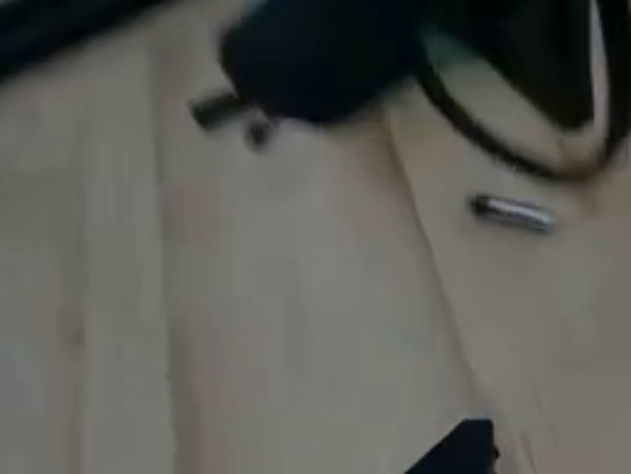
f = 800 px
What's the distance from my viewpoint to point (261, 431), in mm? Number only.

350

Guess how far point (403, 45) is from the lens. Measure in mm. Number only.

223

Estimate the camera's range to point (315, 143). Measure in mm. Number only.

451

